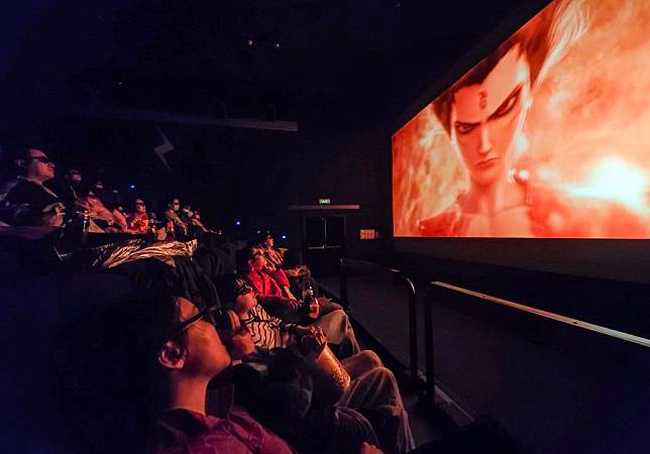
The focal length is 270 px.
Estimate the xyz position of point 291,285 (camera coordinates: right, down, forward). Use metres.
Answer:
(-0.39, 0.67, 3.14)

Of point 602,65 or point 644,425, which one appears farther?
point 602,65

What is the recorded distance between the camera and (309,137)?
602 cm

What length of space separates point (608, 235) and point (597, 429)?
1.44m

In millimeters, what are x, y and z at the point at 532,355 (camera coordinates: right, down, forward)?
(1615, 1002, 2129)

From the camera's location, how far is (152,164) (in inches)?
191

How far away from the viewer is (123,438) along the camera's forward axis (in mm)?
549

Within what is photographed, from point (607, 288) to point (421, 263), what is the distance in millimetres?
2656

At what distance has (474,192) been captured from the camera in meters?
3.30

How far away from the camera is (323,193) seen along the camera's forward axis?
6184mm

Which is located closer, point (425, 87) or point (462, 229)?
point (462, 229)

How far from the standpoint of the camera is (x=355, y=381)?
3.87ft

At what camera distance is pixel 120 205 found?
399 cm

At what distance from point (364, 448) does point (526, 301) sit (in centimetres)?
273

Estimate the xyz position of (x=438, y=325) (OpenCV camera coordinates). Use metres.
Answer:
(1.17, 1.02, 2.82)

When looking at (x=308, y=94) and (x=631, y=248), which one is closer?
(x=631, y=248)

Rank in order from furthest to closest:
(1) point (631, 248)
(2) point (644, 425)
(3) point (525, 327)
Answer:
(1) point (631, 248) > (2) point (644, 425) > (3) point (525, 327)

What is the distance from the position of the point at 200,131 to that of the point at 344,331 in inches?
177

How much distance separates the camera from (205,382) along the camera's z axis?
70 centimetres

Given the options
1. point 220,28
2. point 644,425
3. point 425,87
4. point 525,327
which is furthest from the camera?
point 425,87

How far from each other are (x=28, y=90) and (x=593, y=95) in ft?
18.5

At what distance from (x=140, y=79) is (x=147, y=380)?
178 inches

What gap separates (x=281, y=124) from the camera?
16.7ft
